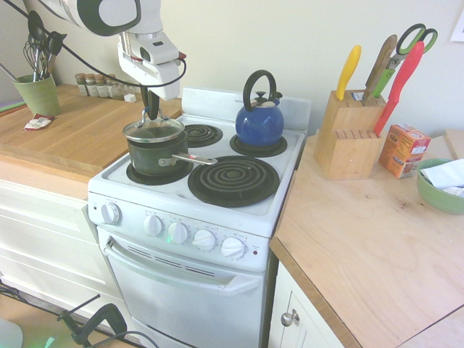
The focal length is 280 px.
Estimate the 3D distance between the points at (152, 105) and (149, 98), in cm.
1.9
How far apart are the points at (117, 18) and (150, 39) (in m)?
0.087
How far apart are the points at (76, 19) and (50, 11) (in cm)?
10.6
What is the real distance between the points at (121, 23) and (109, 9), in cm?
2.7
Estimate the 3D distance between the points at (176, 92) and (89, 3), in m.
0.212
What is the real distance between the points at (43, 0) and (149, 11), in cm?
18.0
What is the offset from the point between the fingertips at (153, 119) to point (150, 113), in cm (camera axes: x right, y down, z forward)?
0.0, -0.9, -2.7
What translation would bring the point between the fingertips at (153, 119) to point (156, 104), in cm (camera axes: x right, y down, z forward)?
1.9, -2.8, -3.6
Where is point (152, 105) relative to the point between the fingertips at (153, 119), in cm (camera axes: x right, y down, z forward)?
1.1, -2.5, -4.4
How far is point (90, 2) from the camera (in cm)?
43.8
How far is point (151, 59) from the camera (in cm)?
53.8
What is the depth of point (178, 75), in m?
0.582
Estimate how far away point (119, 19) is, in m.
0.477
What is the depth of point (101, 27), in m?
0.467
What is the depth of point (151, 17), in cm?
53.4
